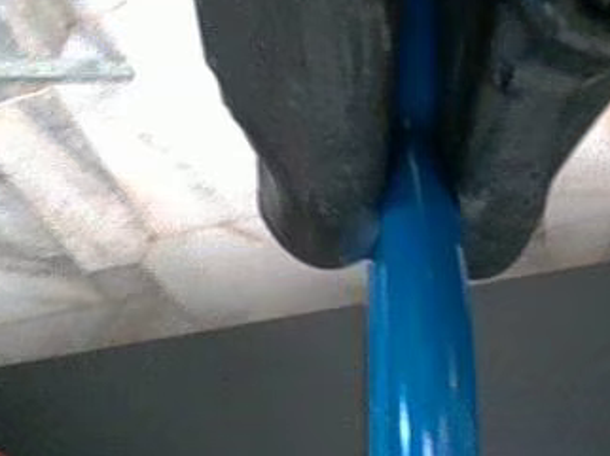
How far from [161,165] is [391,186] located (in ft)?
3.122

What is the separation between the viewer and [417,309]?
0.253 feet

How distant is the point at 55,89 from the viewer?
3.138 ft

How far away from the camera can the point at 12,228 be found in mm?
1099

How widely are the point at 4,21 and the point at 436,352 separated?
36.70 inches

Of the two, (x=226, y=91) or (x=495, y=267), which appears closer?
(x=226, y=91)

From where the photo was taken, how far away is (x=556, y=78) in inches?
2.43

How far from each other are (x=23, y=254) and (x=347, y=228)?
1124 millimetres

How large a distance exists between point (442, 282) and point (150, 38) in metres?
0.874

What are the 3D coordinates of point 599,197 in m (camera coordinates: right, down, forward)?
(0.386, -0.040, 0.978)

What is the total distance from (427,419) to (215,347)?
2.604 ft

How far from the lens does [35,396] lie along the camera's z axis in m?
0.883

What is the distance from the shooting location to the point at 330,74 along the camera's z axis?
2.46 inches

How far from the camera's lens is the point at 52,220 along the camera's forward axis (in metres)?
1.082

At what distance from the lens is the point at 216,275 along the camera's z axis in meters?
1.125

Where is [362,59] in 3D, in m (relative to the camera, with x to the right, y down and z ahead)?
(0.005, -0.013, 0.062)

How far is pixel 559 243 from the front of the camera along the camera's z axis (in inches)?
40.59

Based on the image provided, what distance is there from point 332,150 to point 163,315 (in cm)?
114.8

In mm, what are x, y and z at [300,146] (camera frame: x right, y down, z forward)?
(0, -7, 70)
